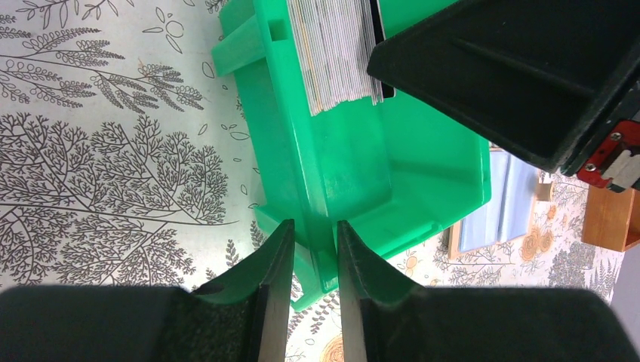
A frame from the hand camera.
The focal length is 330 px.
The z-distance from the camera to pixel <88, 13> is 143 mm.
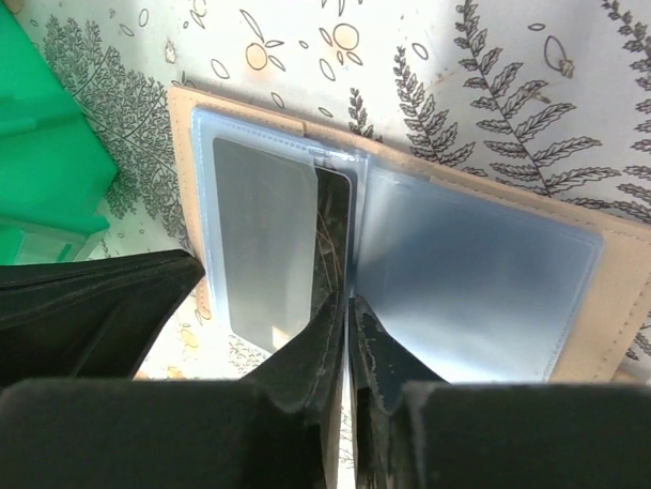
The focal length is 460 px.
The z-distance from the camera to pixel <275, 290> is 179 mm.
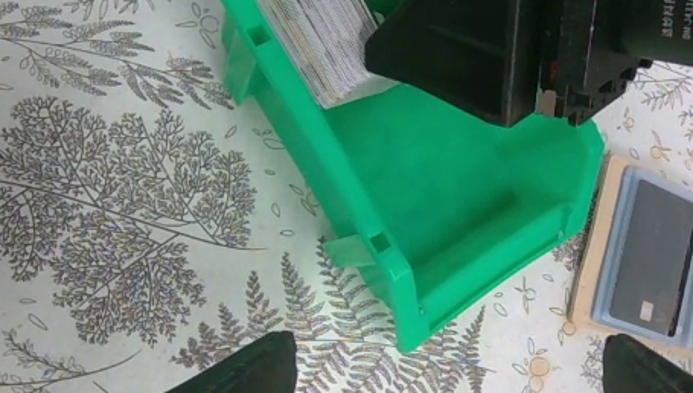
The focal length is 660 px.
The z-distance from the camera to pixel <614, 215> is 367 mm.
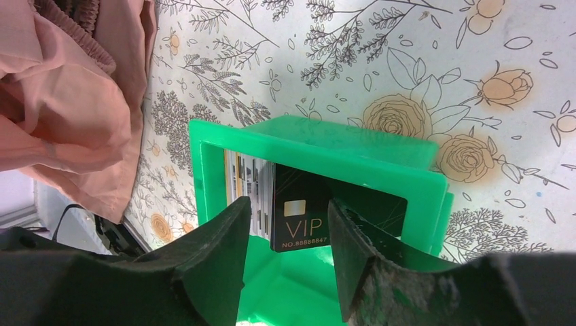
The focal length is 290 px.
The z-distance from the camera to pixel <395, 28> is 154 mm.
